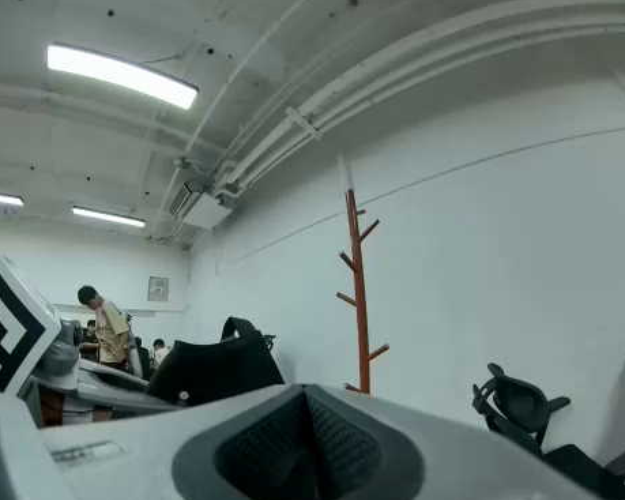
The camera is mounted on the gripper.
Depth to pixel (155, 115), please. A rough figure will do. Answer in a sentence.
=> Pixel (155, 115) lies at roughly 1.9 m from the camera.
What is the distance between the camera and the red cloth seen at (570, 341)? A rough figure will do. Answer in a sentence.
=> No red cloth in view, so I can't say.
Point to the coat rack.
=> (358, 288)
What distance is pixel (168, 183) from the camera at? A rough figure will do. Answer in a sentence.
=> The depth of pixel (168, 183) is 3.0 m.
